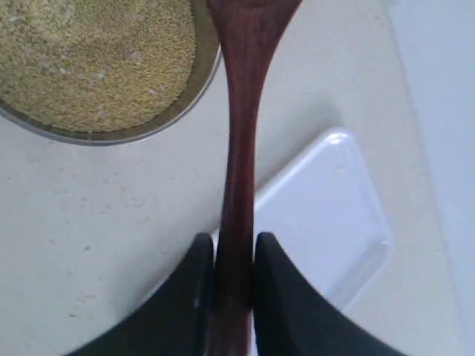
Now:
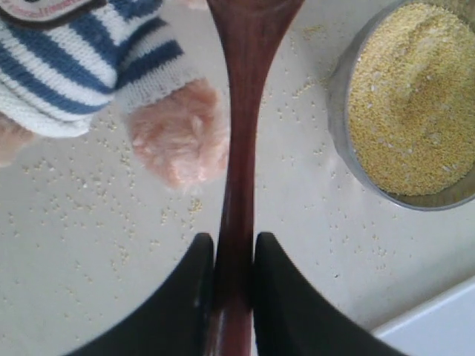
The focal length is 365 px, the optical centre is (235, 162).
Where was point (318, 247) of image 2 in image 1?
[44, 221]
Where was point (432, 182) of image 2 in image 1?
[137, 110]
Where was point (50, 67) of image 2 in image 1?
out of view
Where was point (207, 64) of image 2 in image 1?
out of view
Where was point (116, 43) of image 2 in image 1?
out of view
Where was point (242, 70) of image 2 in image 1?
moved
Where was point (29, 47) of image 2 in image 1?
out of view
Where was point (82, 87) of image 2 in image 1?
out of view
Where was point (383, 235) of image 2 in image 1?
[133, 188]
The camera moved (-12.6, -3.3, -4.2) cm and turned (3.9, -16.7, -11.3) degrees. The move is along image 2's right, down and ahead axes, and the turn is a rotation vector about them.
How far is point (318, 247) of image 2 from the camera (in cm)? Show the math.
Match in image 1: (44, 221)
Lens distortion: small
Without the rotation = (44, 221) rotated by (-3.9, 16.7, 11.3) degrees = (154, 214)
Parallax in x = 154 - 318 = -164 px
Pixels from centre = 154 - 235 = -81 px
Depth = (focal length × move right - pixels from centre × move ahead) / parallax = (365 × (-12.6) - (-81) × (-4.2)) / (-164) = (-4599 - 340.2) / (-164) = -4939.2 / (-164) = 30.1 cm
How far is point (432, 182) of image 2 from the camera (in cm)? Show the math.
Match in image 1: (137, 110)
Lens distortion: small
Without the rotation = (137, 110) rotated by (-3.9, 16.7, 11.3) degrees = (254, 129)
Parallax in x = 254 - 432 = -178 px
Pixels from centre = 254 - 235 = 19 px
Depth = (focal length × move right - pixels from centre × move ahead) / parallax = (365 × (-12.6) - 19 × (-4.2)) / (-178) = (-4599 - (-79.8)) / (-178) = -4519.2 / (-178) = 25.4 cm
